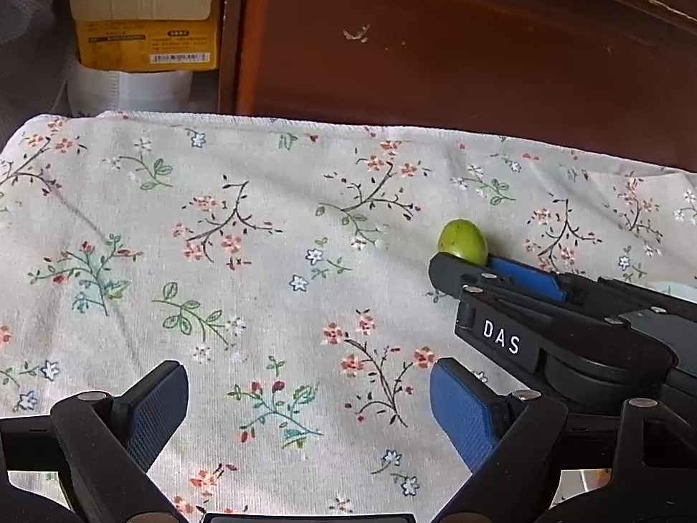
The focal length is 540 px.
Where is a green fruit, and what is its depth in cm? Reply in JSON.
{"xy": [462, 239], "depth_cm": 26.8}
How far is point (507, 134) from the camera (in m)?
0.345
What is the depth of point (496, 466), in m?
0.075
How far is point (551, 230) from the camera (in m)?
0.309
